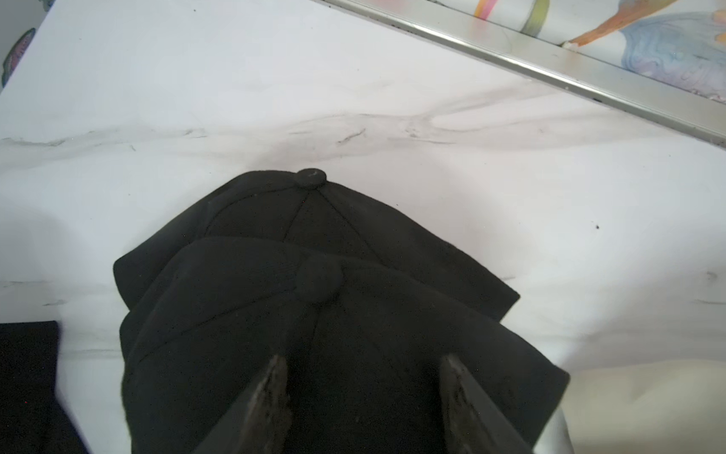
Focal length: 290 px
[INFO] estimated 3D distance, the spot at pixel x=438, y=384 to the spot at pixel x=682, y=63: 0.27 m.
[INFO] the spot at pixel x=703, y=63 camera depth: 0.18 m.
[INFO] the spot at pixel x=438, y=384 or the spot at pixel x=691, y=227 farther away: The spot at pixel x=691, y=227.
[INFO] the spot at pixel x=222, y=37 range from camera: 0.21 m.
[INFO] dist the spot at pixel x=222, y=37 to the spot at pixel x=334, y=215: 0.18 m.
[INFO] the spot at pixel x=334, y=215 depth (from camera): 0.13 m.
